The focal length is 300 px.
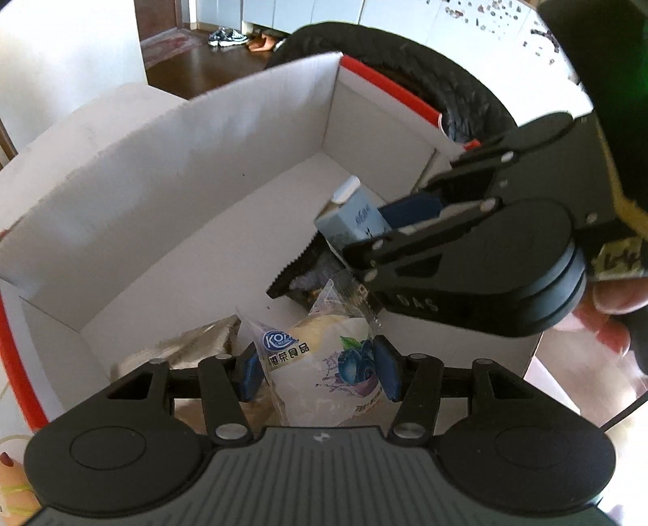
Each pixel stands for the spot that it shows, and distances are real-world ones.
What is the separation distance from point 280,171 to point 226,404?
0.214 m

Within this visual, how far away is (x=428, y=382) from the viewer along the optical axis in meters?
0.080

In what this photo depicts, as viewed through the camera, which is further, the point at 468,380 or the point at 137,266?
the point at 137,266

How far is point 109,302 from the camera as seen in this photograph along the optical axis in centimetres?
17.5

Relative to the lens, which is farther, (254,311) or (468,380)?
(254,311)

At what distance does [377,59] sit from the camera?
1.239 feet

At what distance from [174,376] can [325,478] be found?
6.4 cm

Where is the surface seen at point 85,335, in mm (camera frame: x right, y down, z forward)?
(-172, 47, 161)

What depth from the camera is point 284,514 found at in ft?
0.120

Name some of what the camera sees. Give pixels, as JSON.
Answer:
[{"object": "clear bread packet", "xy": [324, 364]}]

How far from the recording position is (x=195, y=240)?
0.210 metres

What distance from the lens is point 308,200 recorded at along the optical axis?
244 mm

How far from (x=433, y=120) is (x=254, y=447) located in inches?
7.76

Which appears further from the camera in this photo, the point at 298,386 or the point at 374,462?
the point at 298,386

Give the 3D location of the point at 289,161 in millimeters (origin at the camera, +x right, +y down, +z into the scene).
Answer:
(-30, -93, 246)

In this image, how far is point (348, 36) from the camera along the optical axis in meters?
0.382

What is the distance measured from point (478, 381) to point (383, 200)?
0.206 metres

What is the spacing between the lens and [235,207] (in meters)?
0.228
